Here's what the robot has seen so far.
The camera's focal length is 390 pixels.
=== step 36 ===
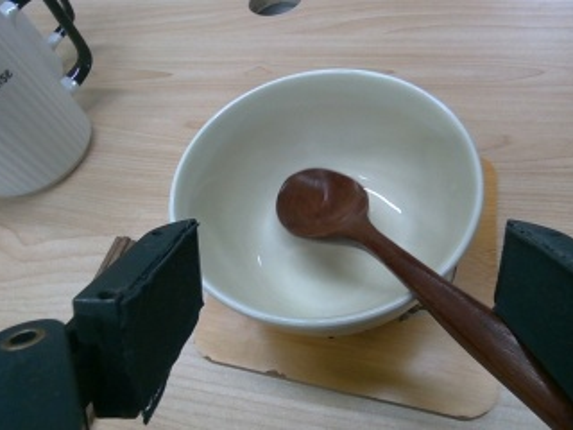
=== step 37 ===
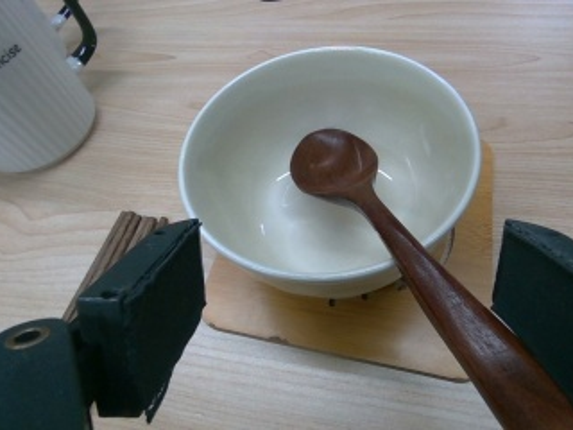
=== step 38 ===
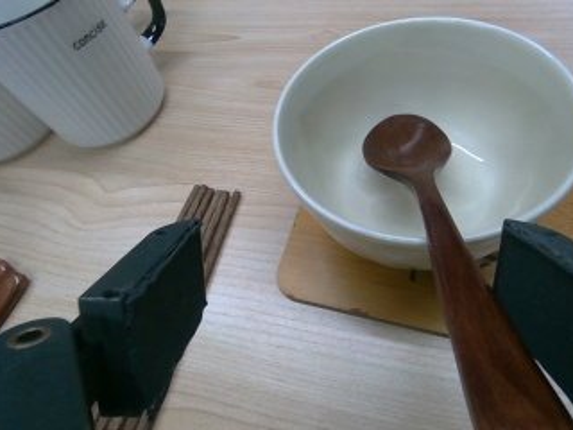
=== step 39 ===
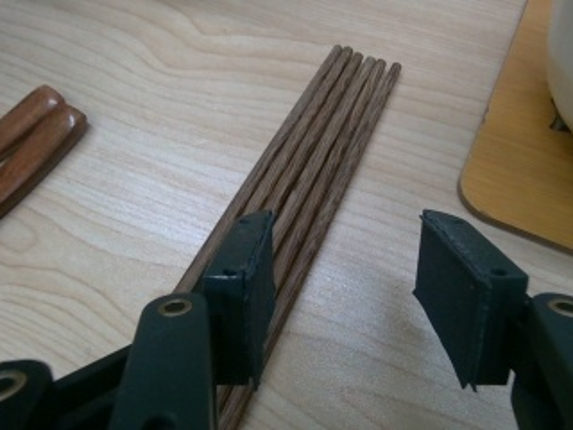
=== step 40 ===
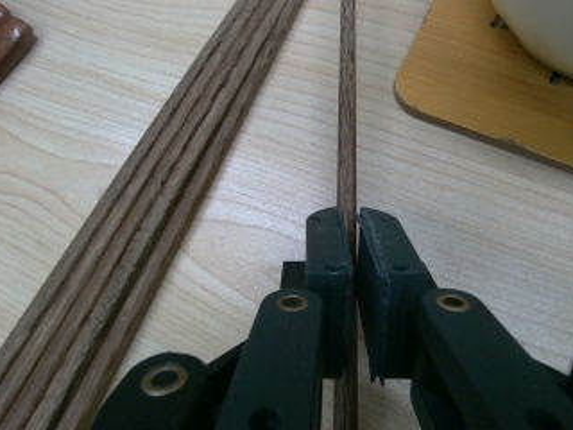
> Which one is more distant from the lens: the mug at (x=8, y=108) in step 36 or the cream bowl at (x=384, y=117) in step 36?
the mug
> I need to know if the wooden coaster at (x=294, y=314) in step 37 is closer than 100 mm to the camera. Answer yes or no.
no
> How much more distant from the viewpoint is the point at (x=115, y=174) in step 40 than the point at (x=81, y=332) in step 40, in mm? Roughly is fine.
23 mm
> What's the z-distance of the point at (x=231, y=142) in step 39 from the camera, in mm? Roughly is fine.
159 mm
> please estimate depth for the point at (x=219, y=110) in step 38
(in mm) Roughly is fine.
282 mm
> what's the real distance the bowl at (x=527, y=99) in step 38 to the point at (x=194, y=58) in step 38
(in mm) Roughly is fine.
252 mm
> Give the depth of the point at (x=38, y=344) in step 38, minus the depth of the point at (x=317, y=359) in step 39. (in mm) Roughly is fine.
-57 mm
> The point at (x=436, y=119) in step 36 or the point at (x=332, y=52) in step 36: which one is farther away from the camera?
the point at (x=332, y=52) in step 36
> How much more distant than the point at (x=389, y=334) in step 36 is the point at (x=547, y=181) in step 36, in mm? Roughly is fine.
27 mm
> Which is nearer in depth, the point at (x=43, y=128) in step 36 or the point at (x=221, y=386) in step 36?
the point at (x=221, y=386) in step 36
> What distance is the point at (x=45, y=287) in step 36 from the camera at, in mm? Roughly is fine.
233 mm
